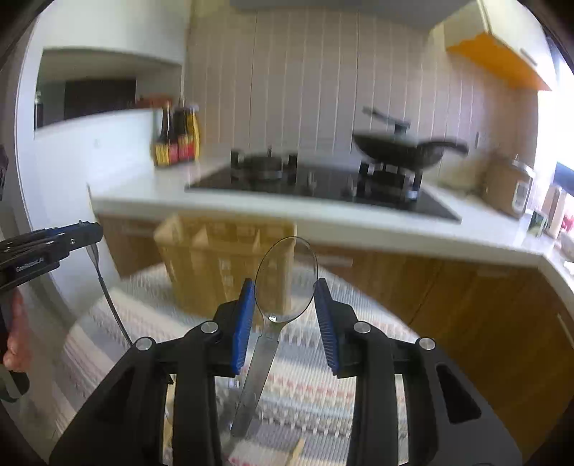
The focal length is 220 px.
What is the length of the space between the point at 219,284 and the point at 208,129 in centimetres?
89.7

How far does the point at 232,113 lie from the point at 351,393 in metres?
1.04

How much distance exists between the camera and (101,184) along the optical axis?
516 mm

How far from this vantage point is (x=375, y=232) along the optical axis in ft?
1.31

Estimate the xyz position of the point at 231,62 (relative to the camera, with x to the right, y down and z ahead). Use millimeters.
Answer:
(-243, -766, 751)

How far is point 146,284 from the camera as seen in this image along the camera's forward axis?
0.38 m

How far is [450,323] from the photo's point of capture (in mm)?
514

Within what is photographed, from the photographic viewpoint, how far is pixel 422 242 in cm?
39.0

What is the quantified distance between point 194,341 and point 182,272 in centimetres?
24.0

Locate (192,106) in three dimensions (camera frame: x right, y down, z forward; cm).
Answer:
(-41.4, -56.2, 79.7)

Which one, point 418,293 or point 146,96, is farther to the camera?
point 146,96

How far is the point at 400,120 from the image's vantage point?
0.77 metres

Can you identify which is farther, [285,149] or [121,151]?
[285,149]

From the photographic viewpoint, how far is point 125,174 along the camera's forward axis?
0.62 metres

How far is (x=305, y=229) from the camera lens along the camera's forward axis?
16.52 inches

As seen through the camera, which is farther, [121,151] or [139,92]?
[139,92]

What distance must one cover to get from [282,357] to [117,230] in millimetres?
594

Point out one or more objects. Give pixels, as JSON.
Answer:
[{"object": "clear spoon", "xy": [286, 280]}]
